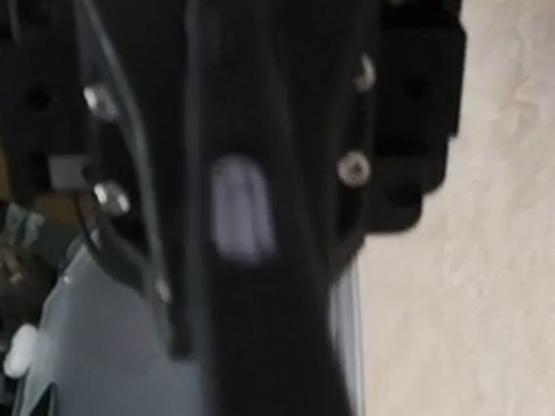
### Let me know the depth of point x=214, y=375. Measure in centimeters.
Approx. 7.8 centimeters

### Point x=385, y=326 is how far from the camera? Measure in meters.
Approx. 0.425 meters

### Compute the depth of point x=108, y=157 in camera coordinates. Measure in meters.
Approx. 0.197 meters

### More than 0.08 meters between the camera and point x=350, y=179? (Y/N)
Y

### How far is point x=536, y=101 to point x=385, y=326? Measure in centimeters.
Approx. 11.5 centimeters

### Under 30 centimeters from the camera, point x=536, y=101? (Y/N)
N

